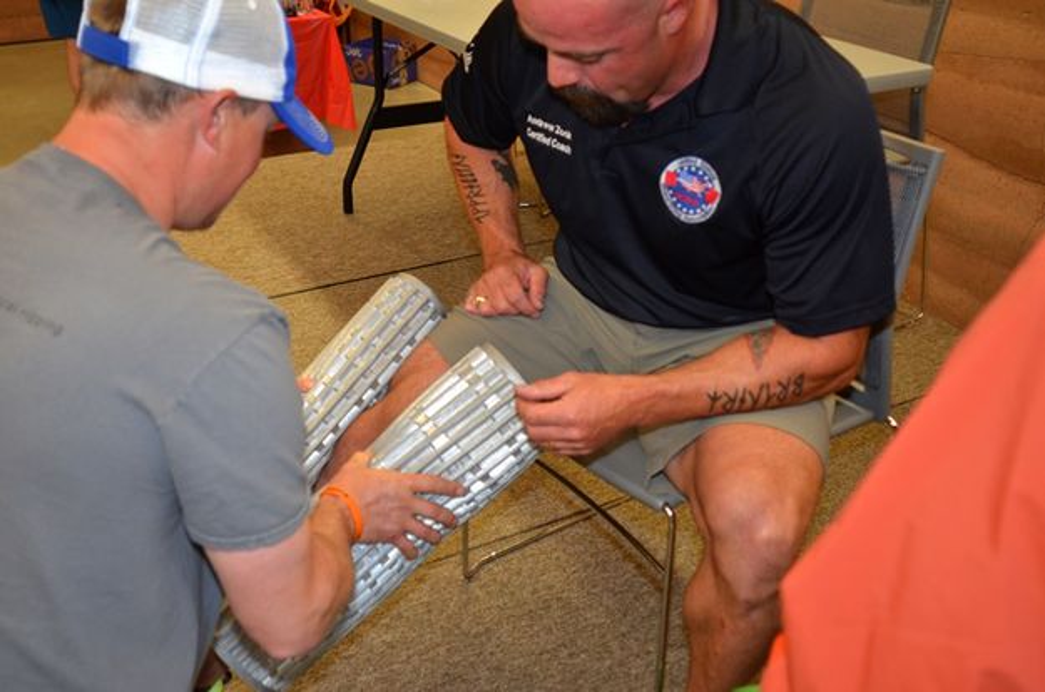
Can you estimate how long the gray athletic shorts is, in centimeters?
Answer: Roughly 52 cm.
Depth to the gray athletic shorts, please. Measure in centimeters.
Answer: Roughly 239 cm.
